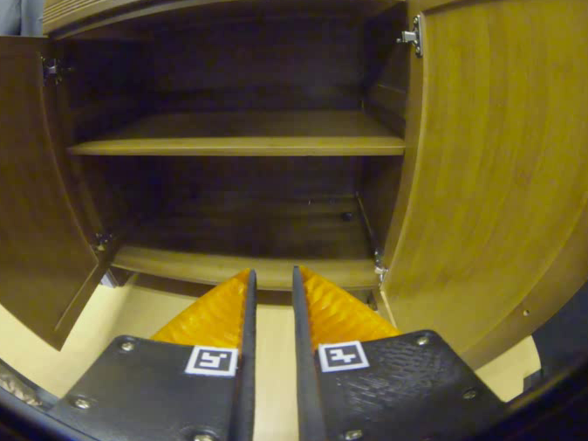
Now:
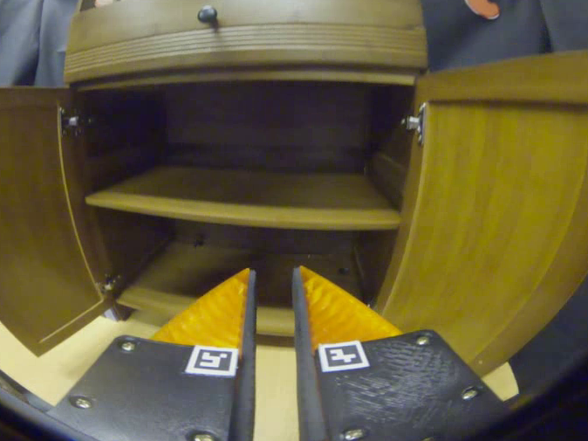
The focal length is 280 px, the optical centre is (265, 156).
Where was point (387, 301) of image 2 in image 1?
[396, 249]
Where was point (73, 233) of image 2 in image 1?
[60, 189]
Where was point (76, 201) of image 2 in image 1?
[60, 153]
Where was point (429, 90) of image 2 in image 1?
[422, 0]
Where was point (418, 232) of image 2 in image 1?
[426, 155]
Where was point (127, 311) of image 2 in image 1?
[124, 275]
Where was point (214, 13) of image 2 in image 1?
out of view
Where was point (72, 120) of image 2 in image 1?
[52, 68]
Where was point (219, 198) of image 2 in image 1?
[208, 135]
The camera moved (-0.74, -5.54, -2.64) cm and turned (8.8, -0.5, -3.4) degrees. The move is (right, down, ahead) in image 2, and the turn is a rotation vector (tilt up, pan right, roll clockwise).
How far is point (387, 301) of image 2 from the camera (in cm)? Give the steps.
In image 1: (396, 249)
Lens distortion: too large to triangulate
Depth ≈ 36.3 cm
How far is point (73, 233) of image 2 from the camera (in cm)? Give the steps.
In image 1: (60, 189)
Lens distortion: too large to triangulate
Depth ≈ 38.5 cm
